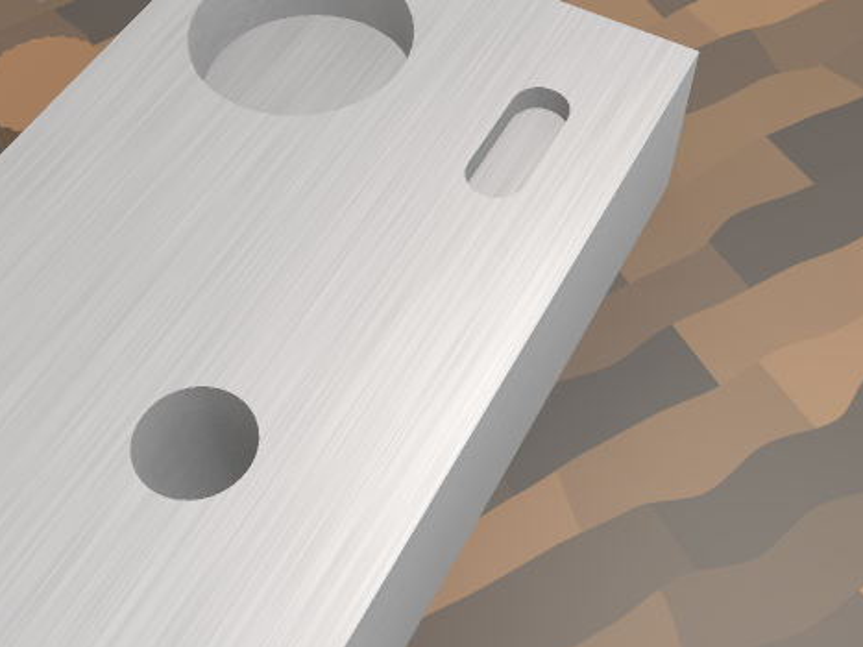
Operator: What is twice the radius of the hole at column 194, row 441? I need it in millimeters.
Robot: 23
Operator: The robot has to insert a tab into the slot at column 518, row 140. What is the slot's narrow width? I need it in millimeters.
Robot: 13
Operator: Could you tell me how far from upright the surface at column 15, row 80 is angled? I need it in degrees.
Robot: 90
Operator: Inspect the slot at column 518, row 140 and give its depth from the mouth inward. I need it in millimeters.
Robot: 7
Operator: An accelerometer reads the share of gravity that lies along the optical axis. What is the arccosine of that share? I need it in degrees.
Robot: 33
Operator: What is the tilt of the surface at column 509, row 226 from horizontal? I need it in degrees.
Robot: 0
